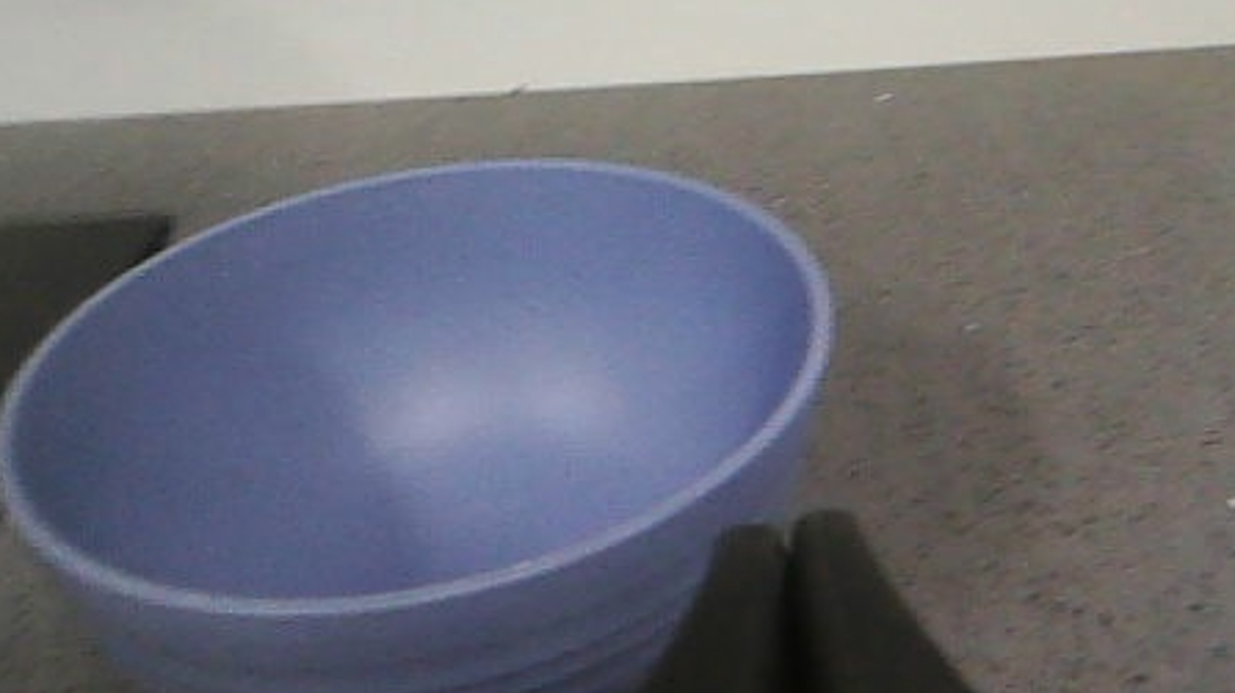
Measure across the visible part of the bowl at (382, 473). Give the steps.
Physical size ≈ 12.1 cm
Opposite edges: (33, 550), (816, 394)
Size in the image = √((816 - 33)² + (550 - 394)²) = 798 px
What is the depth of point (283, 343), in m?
0.30
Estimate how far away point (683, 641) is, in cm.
9.1
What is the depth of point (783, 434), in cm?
22.4
